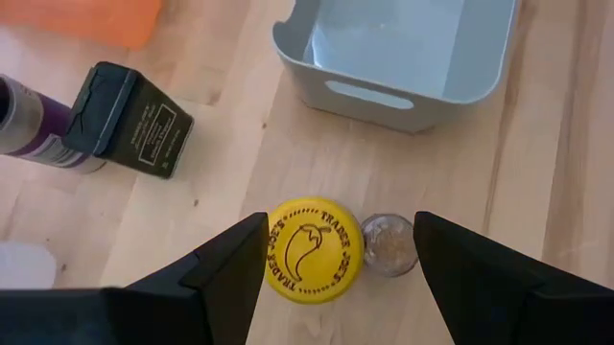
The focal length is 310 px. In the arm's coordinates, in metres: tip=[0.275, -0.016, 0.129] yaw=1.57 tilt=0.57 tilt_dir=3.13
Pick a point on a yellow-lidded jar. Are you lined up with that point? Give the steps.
Yellow-lidded jar: at (312, 250)
Spot straight below the gripper: (332, 232)
Offset right in the image ~ -0.009 m
Offset up in the image ~ -0.008 m
Image right, in the arm's axes = (cos(yaw), sin(yaw)) = (cos(1.57), sin(1.57)) = (0.001, 1.000)
Image up, in the arm's axes = (-sin(yaw), cos(yaw)) = (-1.000, 0.001)
Move = offset right * image right + offset up * image up = -0.009 * (0.001, 1.000) + (-0.008) * (-1.000, 0.001) = (0.008, -0.009) m
Goal = tip + move = (0.275, -0.016) + (0.008, -0.009) = (0.283, -0.025) m
Distance to move = sqrt(0.008**2 + (-0.009)**2) = 0.012 m
Lined up (within 0.02 m)? 0.012 < 0.02, so yes
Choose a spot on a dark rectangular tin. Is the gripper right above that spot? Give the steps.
Dark rectangular tin: at (132, 119)
Spot straight below the gripper: (332, 232)
Offset right in the image ~ -0.119 m
Offset up in the image ~ 0.069 m
Image right, in the arm's axes = (cos(yaw), sin(yaw)) = (cos(1.57), sin(1.57)) = (0.001, 1.000)
Image up, in the arm's axes = (-sin(yaw), cos(yaw)) = (-1.000, 0.001)
Move = offset right * image right + offset up * image up = -0.119 * (0.001, 1.000) + 0.069 * (-1.000, 0.001) = (-0.069, -0.119) m
Goal = tip + move = (0.275, -0.016) + (-0.069, -0.119) = (0.206, -0.135) m
Distance to move = sqrt((-0.069)**2 + (-0.119)**2) = 0.138 m
Lined up (within 0.02 m)? 0.138 >= 0.02, so no
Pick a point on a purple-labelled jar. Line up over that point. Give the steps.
Purple-labelled jar: at (35, 130)
Spot straight below the gripper: (332, 232)
Offset right in the image ~ -0.181 m
Offset up in the image ~ 0.063 m
Image right, in the arm's axes = (cos(yaw), sin(yaw)) = (cos(1.57), sin(1.57)) = (0.001, 1.000)
Image up, in the arm's axes = (-sin(yaw), cos(yaw)) = (-1.000, 0.001)
Move = offset right * image right + offset up * image up = -0.181 * (0.001, 1.000) + 0.063 * (-1.000, 0.001) = (-0.063, -0.181) m
Goal = tip + move = (0.275, -0.016) + (-0.063, -0.181) = (0.212, -0.197) m
Distance to move = sqrt((-0.063)**2 + (-0.181)**2) = 0.192 m
Already lined up (within 0.02 m)? 0.192 >= 0.02, so no
